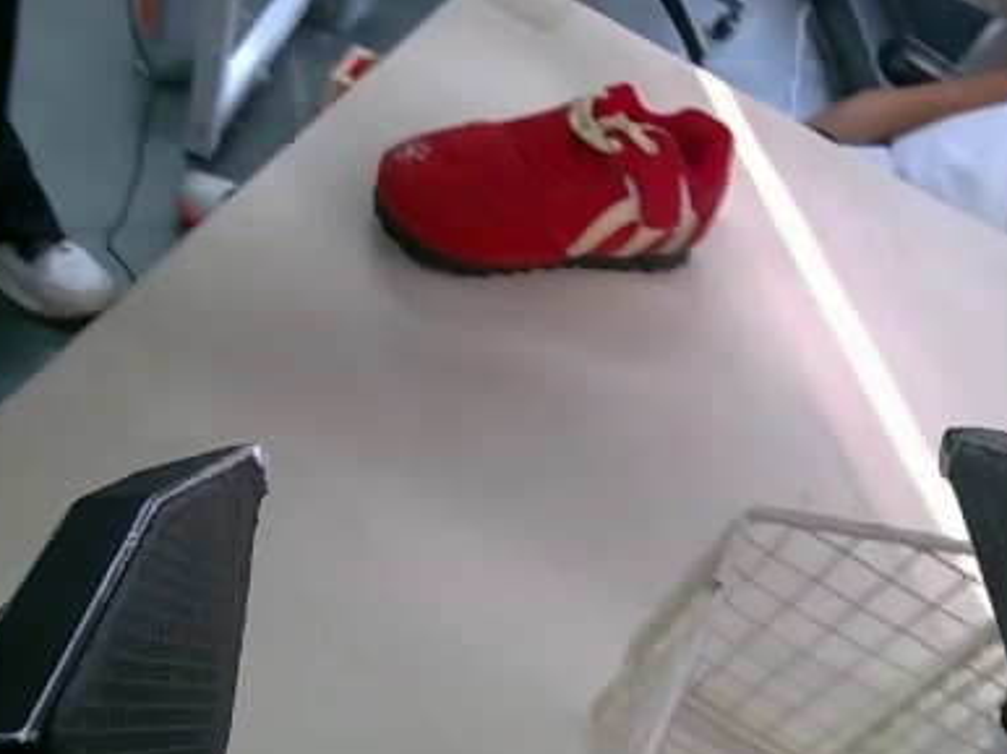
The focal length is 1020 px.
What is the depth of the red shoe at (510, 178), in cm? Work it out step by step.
True span ≈ 15.4 cm
Endpoints: (379, 181), (728, 175)
Span in the image = sqrt((728 - 379)^2 + (181 - 175)^2) = 349 px
Depth = focal length * true span / span in the image = 1020 * 15.4 / 349 = 45.0 cm
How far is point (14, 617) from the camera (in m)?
0.07
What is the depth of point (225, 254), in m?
0.39
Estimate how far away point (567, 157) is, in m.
0.42
